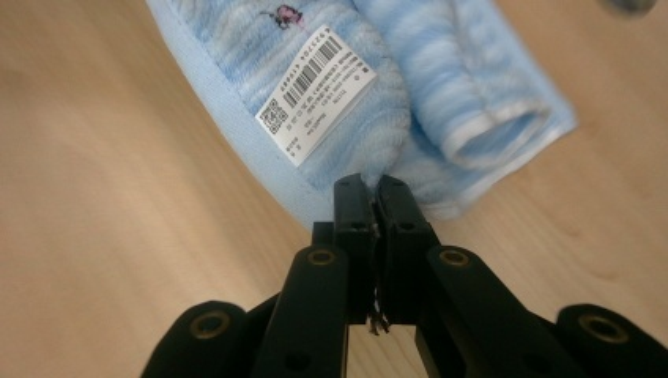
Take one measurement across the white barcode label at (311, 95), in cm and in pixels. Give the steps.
Real span ≈ 2.4 cm
Edge pixels: (286, 72), (338, 120)
Apparent span = √((338 − 286)² + (120 − 72)²) = 71 px
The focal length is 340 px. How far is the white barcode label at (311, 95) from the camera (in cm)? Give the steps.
Distance = focal length × real span ÷ apparent span = 340 × 2.4 ÷ 71 = 11.5 cm
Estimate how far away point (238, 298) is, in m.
0.20
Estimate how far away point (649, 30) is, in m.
0.26
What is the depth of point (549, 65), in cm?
24.8
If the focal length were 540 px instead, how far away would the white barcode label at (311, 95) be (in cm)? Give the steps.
Distance = focal length × real span ÷ apparent span = 540 × 2.4 ÷ 71 = 18.3 cm
